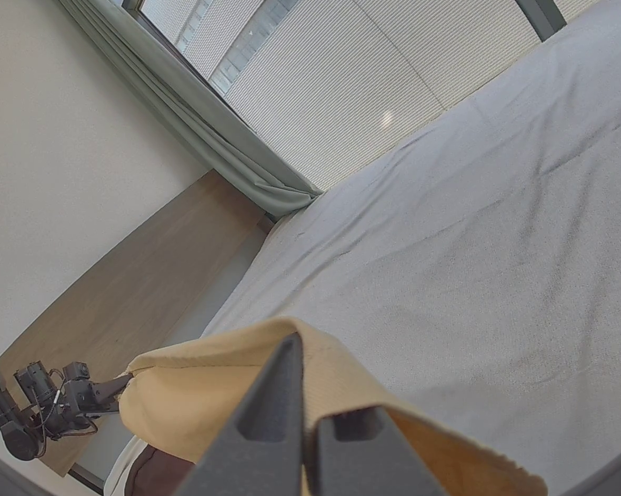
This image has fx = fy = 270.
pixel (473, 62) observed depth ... 83.7 cm
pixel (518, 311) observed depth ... 26.8 cm
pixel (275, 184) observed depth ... 134.3 cm
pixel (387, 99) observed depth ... 104.6 cm
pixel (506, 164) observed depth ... 43.8 cm
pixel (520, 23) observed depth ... 66.8 cm
